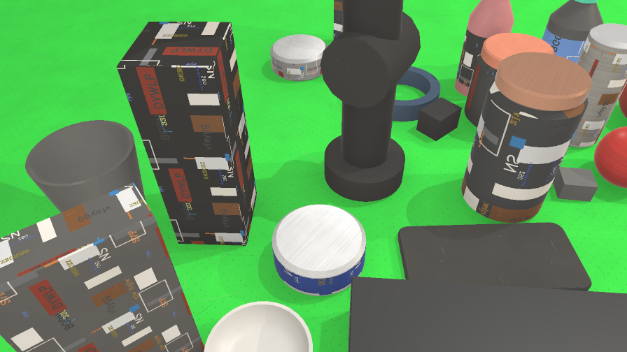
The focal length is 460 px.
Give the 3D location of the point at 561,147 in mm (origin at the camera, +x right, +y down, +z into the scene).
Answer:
(213, -25, 398)

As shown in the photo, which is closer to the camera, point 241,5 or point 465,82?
point 465,82

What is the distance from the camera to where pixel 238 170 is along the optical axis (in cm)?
40.7

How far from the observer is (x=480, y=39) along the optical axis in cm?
57.7

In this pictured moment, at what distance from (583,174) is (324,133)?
11.47 inches

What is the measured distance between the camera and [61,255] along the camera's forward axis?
23.9 centimetres

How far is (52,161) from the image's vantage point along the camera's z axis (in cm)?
42.4

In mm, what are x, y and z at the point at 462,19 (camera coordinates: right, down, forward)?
(261, -275, 810)

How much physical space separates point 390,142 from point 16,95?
53.7 centimetres

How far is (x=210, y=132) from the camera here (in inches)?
14.08

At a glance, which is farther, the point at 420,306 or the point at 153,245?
the point at 420,306

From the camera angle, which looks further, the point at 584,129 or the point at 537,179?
the point at 584,129

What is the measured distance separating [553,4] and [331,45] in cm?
65.4

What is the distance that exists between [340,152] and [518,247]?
198 mm

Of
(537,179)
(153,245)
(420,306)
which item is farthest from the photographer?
(537,179)

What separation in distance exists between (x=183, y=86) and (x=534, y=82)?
0.277 m

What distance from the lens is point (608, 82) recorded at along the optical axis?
1.594 feet

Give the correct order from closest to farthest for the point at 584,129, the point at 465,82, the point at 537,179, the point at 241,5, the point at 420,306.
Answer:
the point at 420,306 < the point at 537,179 < the point at 584,129 < the point at 465,82 < the point at 241,5

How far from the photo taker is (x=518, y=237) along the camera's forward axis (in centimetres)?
44.3

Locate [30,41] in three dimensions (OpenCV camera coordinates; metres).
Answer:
(-0.479, -0.228, 0.783)

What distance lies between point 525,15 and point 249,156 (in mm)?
623

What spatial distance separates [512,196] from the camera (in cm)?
43.5

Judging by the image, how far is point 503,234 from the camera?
1.463ft
